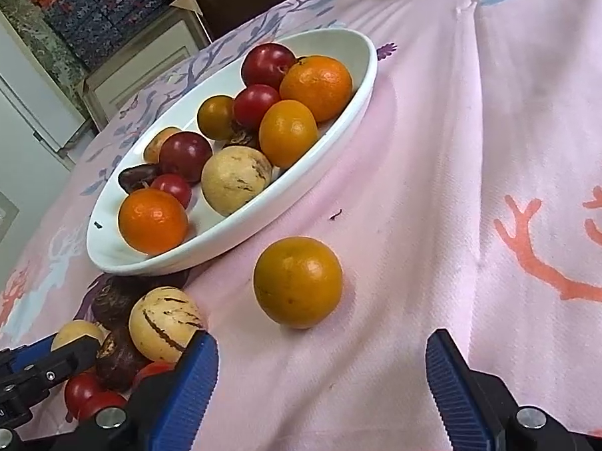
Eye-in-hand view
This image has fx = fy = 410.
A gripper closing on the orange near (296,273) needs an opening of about 4 centimetres.
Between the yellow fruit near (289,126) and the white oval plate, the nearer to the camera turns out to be the white oval plate.
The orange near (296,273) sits 16 centimetres from the camera.
